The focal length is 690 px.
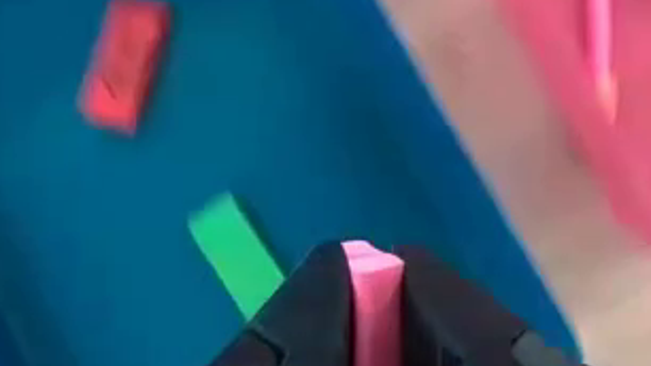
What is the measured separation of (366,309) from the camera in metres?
0.088

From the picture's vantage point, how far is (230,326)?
0.844 ft

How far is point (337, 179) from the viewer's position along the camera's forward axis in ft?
0.836

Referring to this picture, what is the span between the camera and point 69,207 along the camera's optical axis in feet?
0.870

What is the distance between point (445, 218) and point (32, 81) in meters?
0.168

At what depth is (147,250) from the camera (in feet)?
0.857

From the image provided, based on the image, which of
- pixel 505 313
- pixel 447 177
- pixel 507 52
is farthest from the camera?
pixel 507 52

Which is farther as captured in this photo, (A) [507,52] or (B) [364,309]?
(A) [507,52]

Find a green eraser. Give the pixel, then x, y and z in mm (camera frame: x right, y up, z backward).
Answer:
(237,256), at (-32, -27, -253)

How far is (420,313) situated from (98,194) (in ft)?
0.683

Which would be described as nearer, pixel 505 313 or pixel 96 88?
pixel 505 313

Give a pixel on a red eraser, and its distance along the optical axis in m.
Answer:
(122,64), 0.256 m

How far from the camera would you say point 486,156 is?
250mm

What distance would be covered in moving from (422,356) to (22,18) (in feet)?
0.811

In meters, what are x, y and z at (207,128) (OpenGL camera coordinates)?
(-0.045, 0.021, -0.261)

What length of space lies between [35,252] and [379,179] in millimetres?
136

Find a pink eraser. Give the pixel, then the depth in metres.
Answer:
(369, 326), 0.089 metres

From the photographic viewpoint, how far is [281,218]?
257 millimetres

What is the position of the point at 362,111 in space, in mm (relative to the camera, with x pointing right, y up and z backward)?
(14, 26, -255)

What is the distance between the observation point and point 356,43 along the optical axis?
10.03 inches
